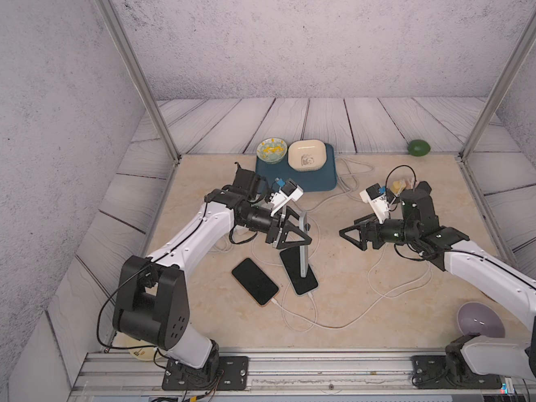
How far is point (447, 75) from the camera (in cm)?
101.4
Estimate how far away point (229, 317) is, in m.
0.84
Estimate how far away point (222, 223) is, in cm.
58.7
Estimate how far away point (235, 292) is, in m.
0.88
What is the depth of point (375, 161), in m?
1.22
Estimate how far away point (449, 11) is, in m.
0.86
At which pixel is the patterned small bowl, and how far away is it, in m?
(270, 150), 1.210 m
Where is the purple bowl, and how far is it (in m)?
(469, 316), 0.793 m
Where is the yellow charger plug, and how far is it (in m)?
(398, 186), 1.042 m
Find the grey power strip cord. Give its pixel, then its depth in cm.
(344, 160), 120.9 cm
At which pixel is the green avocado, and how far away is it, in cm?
(417, 147), 120.9 cm
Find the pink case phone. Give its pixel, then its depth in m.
(260, 286), 0.892 m
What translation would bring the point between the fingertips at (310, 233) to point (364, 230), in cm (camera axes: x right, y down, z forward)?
12.5, -1.4, -3.4
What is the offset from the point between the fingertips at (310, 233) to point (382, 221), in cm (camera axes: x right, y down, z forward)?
17.3, -3.0, -0.9
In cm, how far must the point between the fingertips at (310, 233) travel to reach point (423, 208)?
26.5
